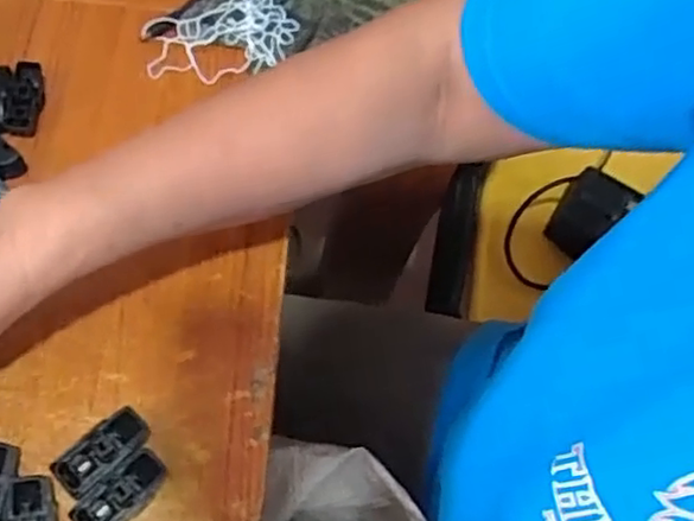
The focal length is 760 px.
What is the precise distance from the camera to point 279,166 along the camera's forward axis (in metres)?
0.367

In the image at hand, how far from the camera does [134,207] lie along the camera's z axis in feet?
1.111

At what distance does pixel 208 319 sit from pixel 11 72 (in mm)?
206

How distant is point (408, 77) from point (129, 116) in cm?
20.5

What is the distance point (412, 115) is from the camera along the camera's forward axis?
0.378 meters

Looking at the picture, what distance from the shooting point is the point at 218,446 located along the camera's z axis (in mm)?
392

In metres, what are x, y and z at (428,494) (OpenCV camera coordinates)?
(0.046, 0.136, 0.451)

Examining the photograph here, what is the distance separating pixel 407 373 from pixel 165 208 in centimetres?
25.3

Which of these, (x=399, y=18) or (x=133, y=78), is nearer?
(x=399, y=18)

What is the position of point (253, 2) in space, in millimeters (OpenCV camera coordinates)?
(-64, -174, 518)

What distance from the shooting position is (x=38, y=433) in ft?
1.236

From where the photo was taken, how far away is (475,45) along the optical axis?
0.356 m

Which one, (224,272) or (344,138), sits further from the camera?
(224,272)

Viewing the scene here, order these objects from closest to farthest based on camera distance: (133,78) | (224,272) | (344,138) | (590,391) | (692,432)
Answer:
(692,432), (590,391), (344,138), (224,272), (133,78)

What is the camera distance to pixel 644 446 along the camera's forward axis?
0.941 feet

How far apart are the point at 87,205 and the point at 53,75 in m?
0.201

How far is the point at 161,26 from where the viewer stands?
50.7cm

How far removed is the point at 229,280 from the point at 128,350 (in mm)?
72

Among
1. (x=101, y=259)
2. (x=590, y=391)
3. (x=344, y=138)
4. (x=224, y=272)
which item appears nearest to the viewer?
(x=590, y=391)

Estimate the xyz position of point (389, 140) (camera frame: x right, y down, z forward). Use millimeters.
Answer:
(19, -58, 381)

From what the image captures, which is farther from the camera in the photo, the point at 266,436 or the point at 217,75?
the point at 217,75

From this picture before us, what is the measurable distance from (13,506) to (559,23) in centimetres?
32.3

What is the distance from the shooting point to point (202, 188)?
13.89 inches
